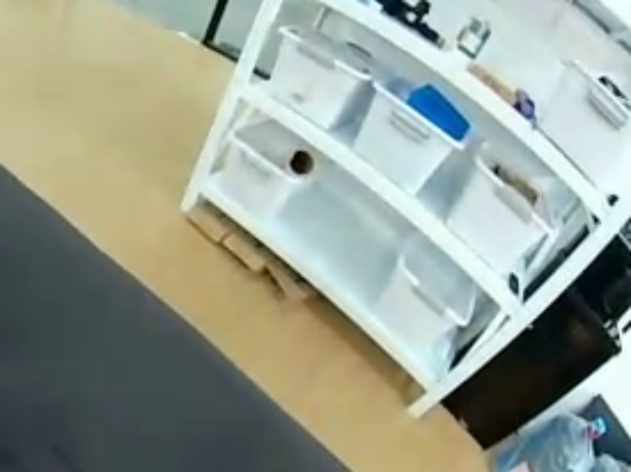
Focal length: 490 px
<question>From this vantage point, how far off is the point at [262, 344]? Answer in metres. Format: JSON</question>
<answer>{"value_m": 1.45}</answer>
<question>I need to know: is the point at [164, 367] over 0.9 m from the camera? Format: JSON</question>
<answer>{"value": false}</answer>
<question>Distance of the point at [269, 218] from the lens? Answer in metres. Format: JSON</question>
<answer>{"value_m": 1.66}</answer>
<question>Tell which is farther away: the point at [310, 289] or the point at [324, 95]. Format: JSON</question>
<answer>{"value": "point at [310, 289]"}</answer>
<question>How far do you reckon the point at [164, 367] is from the point at [487, 431]? Answer in metres. Format: JSON</question>
<answer>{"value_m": 1.58}</answer>
<question>how far is it the point at [324, 95] to the point at [414, 292]
Answer in metres. Format: JSON</question>
<answer>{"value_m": 0.64}</answer>
<question>Q: distance between the point at [262, 344] and the point at [310, 289]? Answer in metres. Format: JSON</question>
<answer>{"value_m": 0.32}</answer>
